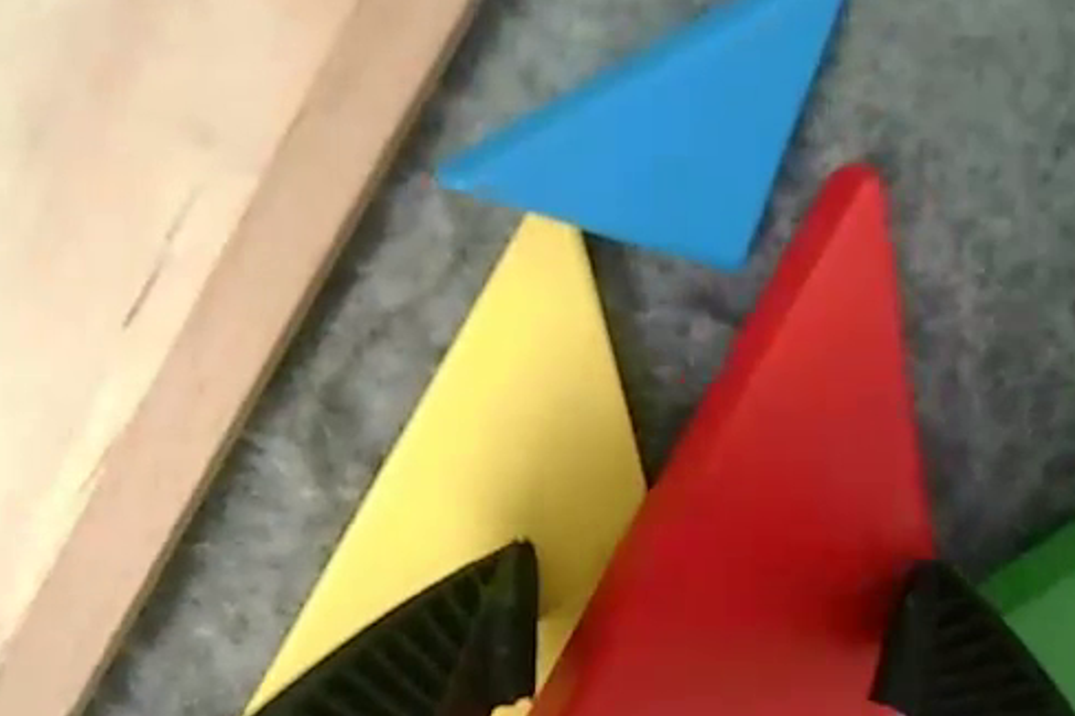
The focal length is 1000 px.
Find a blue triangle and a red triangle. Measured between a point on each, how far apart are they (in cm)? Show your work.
Blue triangle: at (677, 111), depth: about 10.3 cm
Red triangle: at (747, 551), depth: about 11.2 cm
Offset in the image plane: about 4.7 cm
Depth offset = 11.2 - 10.3 = 0.9 cm
Straight-line distance = sqrt(offset in the image plane^2 + depth offset^2) = sqrt(4.7^2 + 0.9^2) = 4.8 cm
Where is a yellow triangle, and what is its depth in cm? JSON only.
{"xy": [481, 510], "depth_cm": 12.2}
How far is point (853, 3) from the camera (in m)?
0.11
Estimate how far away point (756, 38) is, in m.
0.10
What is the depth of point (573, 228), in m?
0.11
